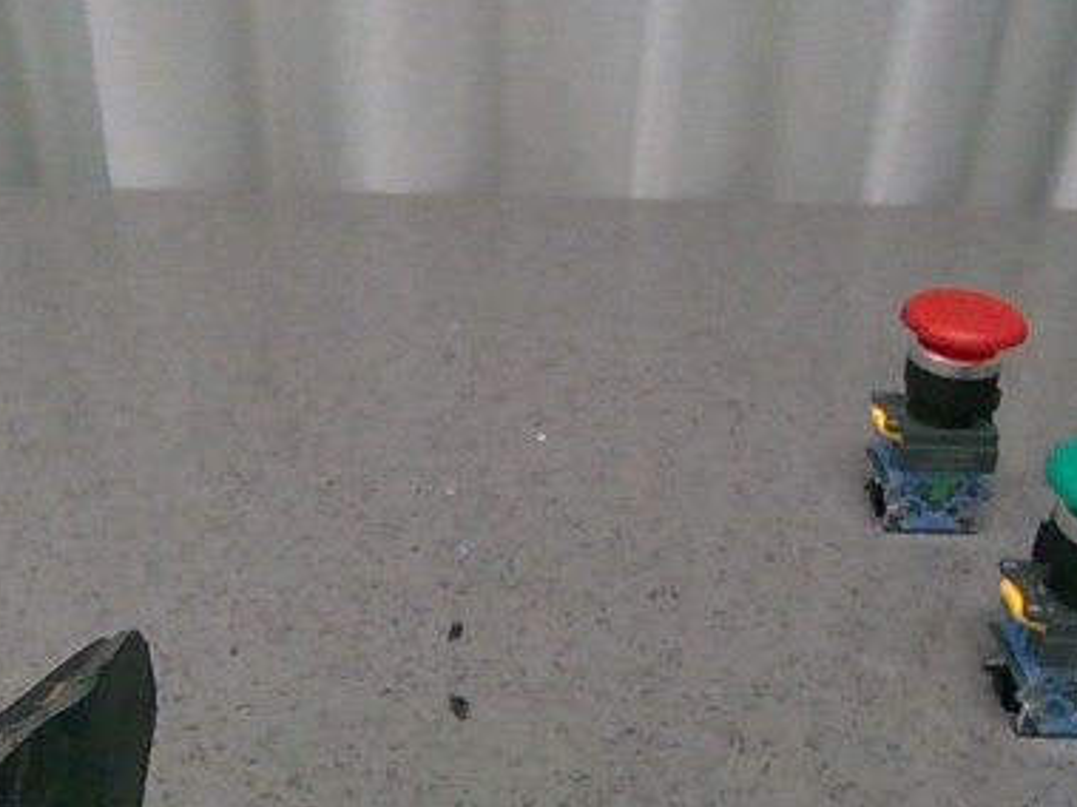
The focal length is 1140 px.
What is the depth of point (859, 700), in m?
0.312
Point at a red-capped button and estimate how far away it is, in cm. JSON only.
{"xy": [964, 325], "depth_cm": 35.2}
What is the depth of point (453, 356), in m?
0.502
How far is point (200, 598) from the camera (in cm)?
35.0
